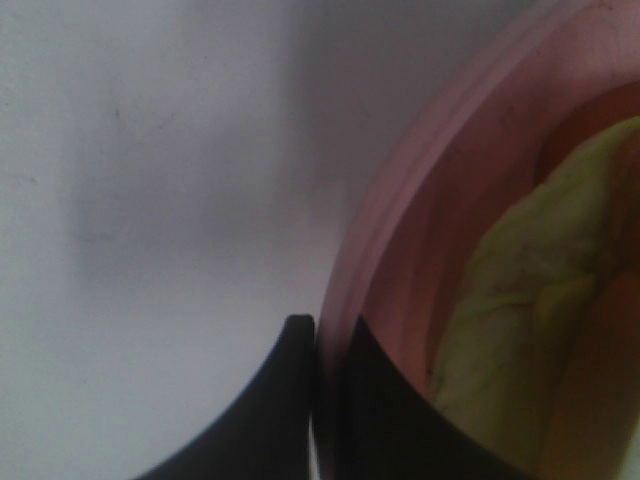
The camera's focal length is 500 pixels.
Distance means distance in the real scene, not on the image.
**Question:** What is the Euclidean distance between the point at <569, 207> and the point at <331, 367>? A rough figure will do.
**Answer:** 7 cm

**Question:** Judging by depth only, is the point at <331, 367> nearer to the viewer than the point at <142, 41>?
**Answer:** yes

**Question:** Going by depth from the camera, is the point at <204, 240> the nearer one relative to the point at <560, 375>?
**Answer:** no

